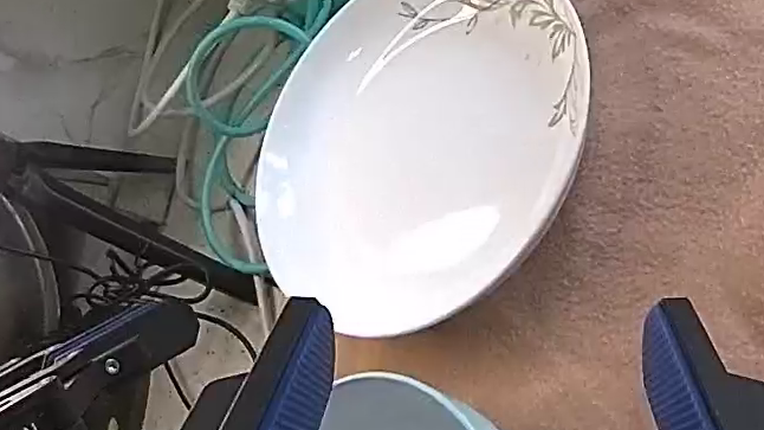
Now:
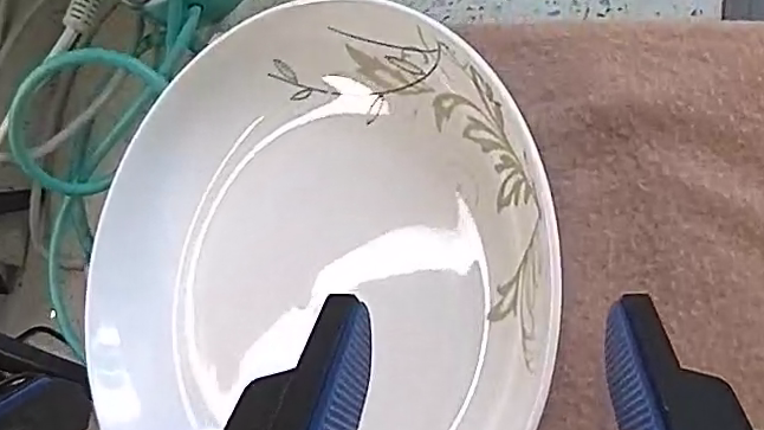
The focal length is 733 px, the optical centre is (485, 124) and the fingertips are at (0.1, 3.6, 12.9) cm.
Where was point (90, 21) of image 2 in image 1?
[248, 7]
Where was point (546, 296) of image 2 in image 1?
[582, 99]
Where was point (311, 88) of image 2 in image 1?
[426, 18]
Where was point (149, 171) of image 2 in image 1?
[311, 88]
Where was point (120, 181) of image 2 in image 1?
[284, 103]
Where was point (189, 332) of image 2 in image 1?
[339, 198]
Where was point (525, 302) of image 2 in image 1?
[571, 106]
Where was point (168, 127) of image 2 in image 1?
[325, 57]
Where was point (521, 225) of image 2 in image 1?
[567, 64]
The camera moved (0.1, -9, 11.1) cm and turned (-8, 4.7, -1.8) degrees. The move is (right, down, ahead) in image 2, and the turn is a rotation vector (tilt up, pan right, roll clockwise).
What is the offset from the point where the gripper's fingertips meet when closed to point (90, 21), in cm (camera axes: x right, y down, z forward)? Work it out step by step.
Same point in image 1: (248, 7)
Lens distortion: noticeable, but triangulation still works here
Corrected for the turn = (248, 7) rotated by (8, -4.7, 1.8) degrees = (176, -116)
Disparity in y = -116 - 21 = -137 px
Pixels from centre = -116 - 124 = -240 px
Depth = (focal length * move down - pixels from centre * move ahead) / disparity = (733 * (-9) - (-240) * 11.1) / (-137) = (-6597 - (-2664)) / (-137) = -3933 / (-137) = 28.7 cm
Right of the camera ~ -17.4 cm
Down from the camera ~ -4.5 cm
From the fingertips = (right, down, depth) - fingertips = (-17.4, -4.5, 28.7) - (0.1, 3.6, 12.9) = (-17.5, -8.1, 15.8) cm
Between the fingers? no
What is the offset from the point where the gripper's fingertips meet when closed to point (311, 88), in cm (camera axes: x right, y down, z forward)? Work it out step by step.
Same point in image 1: (426, 18)
Lens distortion: small
Corrected for the turn = (426, 18) rotated by (8, -4.7, 1.8) degrees = (367, -94)
Disparity in y = -94 - 88 = -182 px
Pixels from centre = -94 - 124 = -218 px
Depth = (focal length * move down - pixels from centre * move ahead) / disparity = (733 * (-9) - (-218) * 11.1) / (-182) = (-6597 - (-2419.8)) / (-182) = -4177.2 / (-182) = 23.0 cm
Right of the camera = (x - centre x) * depth / focal length = (311 - 485) * 23.0 / 733 = -5.5 cm
Down from the camera = (y - centre y) * depth / focal length = (88 - 124) * 23.0 / 733 = -1.1 cm
From the fingertips = (right, down, depth) - fingertips = (-5.5, -1.1, 23.0) - (0.1, 3.6, 12.9) = (-5.6, -4.7, 10.1) cm
Between the fingers? no
